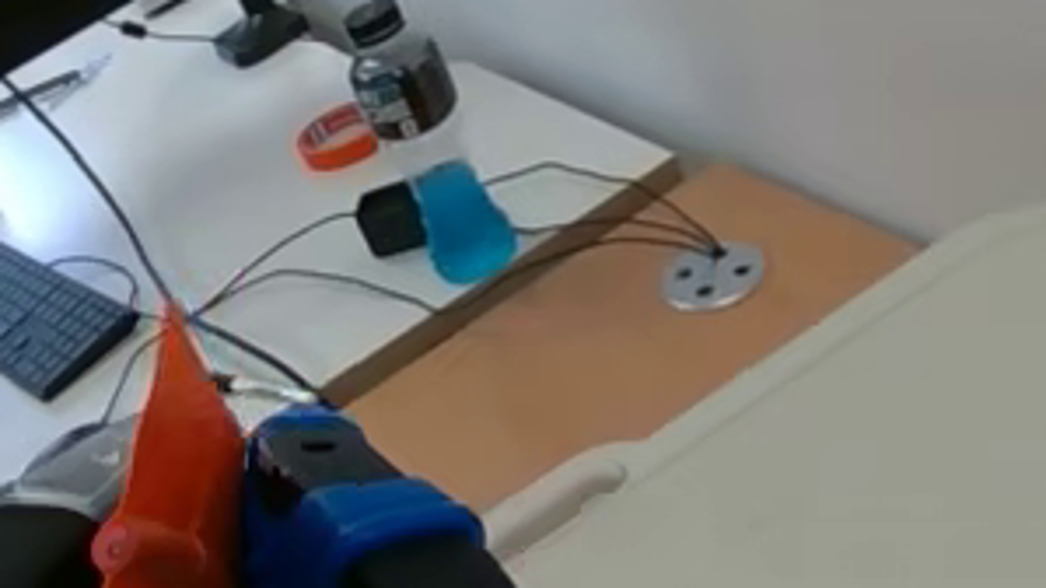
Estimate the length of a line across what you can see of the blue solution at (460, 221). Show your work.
Real size ≈ 9.5 cm
Edge pixels: (435, 170), (489, 279)
Apparent size = √((489 − 435)² + (279 − 170)²) = 122 px
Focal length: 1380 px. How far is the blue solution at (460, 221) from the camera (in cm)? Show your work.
Distance from the camera = focal length × real size / apparent size = 1380 × 9.5 / 122 = 107.5 cm
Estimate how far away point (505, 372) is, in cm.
97.0
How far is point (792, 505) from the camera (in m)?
0.488
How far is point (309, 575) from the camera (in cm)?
10.5
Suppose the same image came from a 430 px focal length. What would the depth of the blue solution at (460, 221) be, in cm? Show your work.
Distance from the camera = focal length × real size / apparent size = 430 × 9.5 / 122 = 33.5 cm
